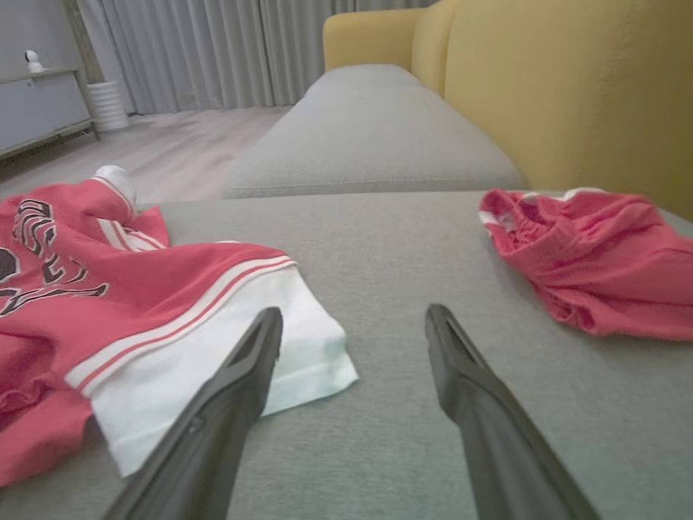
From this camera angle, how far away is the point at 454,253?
0.297m

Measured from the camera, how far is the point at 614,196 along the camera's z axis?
30.7cm

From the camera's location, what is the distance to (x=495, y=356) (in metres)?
0.204

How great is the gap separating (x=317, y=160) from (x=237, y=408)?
613 mm

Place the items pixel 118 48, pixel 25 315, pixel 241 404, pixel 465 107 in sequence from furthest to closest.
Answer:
pixel 118 48
pixel 465 107
pixel 25 315
pixel 241 404

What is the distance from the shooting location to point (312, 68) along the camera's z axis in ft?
11.237

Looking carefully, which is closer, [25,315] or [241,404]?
[241,404]

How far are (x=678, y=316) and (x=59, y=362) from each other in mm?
354

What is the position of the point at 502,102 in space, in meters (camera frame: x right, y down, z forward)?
(0.340, -0.344, 0.795)

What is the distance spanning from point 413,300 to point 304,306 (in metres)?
0.076

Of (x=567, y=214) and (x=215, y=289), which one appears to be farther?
(x=567, y=214)

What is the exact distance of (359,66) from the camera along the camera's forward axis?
2433 mm

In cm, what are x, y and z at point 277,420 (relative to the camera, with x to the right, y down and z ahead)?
(-3.6, 8.3, 17.8)

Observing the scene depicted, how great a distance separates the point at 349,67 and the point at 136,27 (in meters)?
2.272

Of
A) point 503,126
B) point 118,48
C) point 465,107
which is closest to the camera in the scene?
point 503,126

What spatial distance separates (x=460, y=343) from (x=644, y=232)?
0.226 meters

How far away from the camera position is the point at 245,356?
8.7cm

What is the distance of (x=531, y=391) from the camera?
0.604ft

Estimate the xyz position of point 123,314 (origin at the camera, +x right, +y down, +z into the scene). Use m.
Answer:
(-0.145, 0.035, 0.228)

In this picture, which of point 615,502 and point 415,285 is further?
point 415,285

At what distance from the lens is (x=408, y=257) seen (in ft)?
0.962

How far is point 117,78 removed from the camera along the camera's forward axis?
11.090ft

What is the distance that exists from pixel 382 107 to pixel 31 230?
2.894 feet
